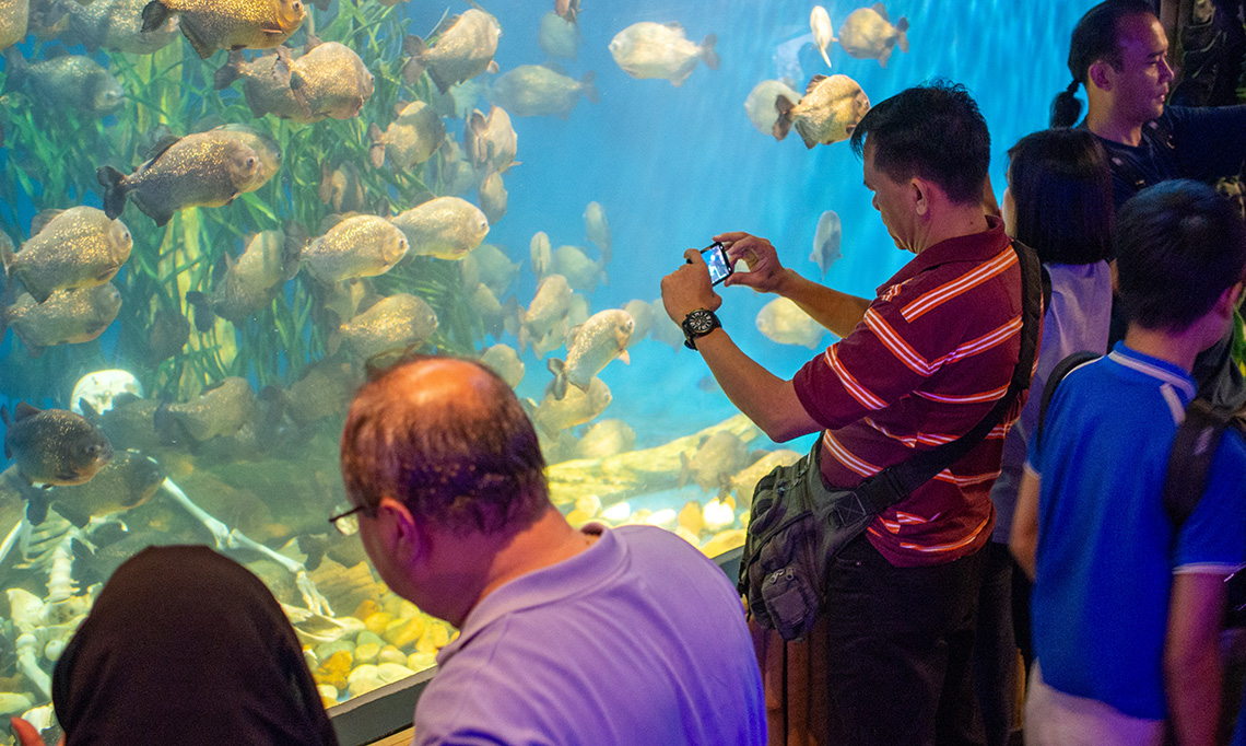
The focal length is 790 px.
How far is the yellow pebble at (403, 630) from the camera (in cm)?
465.2
